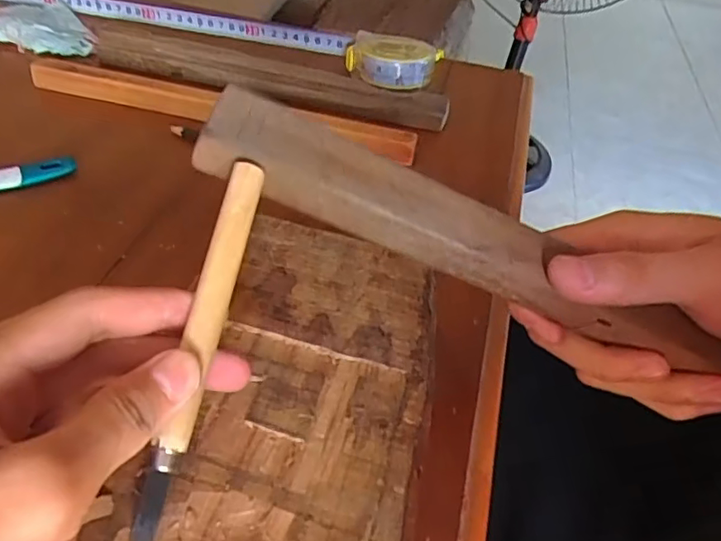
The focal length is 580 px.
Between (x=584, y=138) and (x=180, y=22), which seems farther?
(x=584, y=138)

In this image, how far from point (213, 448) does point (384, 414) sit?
0.063 m

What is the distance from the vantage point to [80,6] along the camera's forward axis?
0.535m

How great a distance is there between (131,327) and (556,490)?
11.41 inches

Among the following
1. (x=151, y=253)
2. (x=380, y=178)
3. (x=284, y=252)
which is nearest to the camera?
(x=380, y=178)

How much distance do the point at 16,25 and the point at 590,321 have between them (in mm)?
502

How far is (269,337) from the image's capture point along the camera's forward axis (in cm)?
23.6

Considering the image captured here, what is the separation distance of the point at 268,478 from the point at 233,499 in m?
0.013

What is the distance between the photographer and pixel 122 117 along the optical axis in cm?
42.6

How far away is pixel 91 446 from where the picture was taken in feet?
0.457

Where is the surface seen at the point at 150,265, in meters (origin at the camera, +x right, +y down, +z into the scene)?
(-0.116, -0.003, 0.311)

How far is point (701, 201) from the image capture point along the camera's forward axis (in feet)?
5.918

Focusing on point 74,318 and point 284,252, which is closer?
point 74,318

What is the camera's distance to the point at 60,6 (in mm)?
529

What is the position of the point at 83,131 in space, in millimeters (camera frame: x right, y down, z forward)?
(-199, -100, 400)

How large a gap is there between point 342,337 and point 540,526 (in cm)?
20.3

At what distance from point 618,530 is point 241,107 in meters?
0.316

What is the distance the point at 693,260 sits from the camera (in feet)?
0.728

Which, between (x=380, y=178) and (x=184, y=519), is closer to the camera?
(x=184, y=519)

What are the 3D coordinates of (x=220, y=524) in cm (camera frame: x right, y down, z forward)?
(-4.4, 8.0, 17.9)

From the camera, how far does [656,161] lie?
5.971 ft

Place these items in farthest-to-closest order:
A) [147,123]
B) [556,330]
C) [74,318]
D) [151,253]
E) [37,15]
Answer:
[37,15] → [147,123] → [151,253] → [556,330] → [74,318]

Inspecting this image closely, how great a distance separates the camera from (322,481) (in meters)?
0.193
